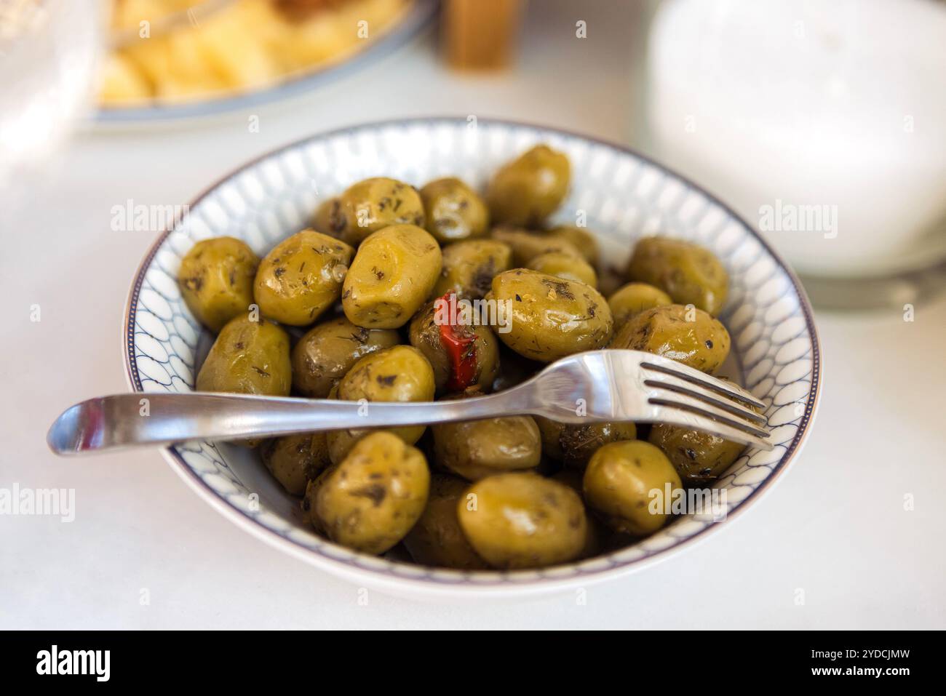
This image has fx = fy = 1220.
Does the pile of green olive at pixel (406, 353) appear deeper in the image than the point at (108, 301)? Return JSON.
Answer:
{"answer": false}
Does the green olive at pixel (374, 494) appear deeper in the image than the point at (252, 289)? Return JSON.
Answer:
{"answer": false}
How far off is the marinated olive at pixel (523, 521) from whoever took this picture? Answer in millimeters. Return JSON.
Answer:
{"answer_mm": 239}
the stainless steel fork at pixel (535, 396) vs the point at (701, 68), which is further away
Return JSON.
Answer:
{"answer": "point at (701, 68)"}
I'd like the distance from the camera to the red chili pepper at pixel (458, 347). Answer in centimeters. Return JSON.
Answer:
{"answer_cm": 26.7}
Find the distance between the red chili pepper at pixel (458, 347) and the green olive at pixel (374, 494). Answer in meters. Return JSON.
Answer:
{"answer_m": 0.043}
